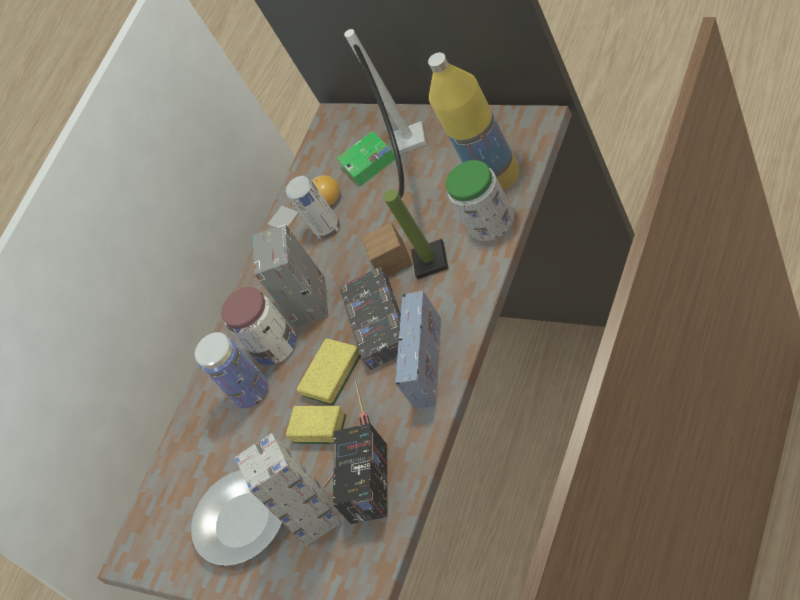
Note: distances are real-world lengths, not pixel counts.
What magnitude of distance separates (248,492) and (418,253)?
511 mm

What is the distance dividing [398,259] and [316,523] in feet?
1.706

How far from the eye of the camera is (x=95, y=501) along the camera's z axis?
252.8 cm

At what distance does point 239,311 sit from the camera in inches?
91.83

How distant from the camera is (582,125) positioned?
255.2 cm

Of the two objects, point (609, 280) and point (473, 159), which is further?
point (609, 280)

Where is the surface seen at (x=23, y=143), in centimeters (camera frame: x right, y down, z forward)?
(-125.9, -52.3, 449.2)

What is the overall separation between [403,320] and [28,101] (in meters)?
2.793

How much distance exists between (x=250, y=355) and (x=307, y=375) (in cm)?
16.1

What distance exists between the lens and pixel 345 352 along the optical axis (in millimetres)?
2336

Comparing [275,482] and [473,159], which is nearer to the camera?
[275,482]

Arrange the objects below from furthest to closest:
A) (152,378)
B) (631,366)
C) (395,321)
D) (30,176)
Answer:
1. (30,176)
2. (152,378)
3. (395,321)
4. (631,366)

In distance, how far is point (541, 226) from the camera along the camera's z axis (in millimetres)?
2903

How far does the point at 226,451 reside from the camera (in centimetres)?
234.6

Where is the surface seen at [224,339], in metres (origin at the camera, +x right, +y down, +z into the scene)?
(-0.299, 0.067, 2.288)

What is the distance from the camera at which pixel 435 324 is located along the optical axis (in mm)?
2296

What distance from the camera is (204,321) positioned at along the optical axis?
2.771 meters
